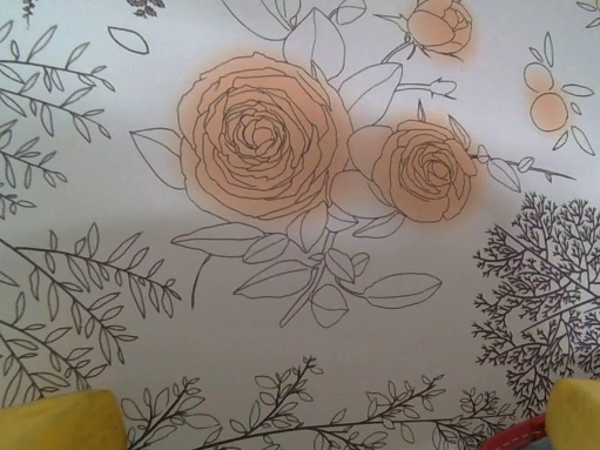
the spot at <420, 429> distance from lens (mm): 107
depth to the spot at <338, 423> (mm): 104
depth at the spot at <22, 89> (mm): 98
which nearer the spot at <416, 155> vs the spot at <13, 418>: spot at <13, 418>
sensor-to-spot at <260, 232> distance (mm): 104
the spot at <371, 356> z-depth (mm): 107
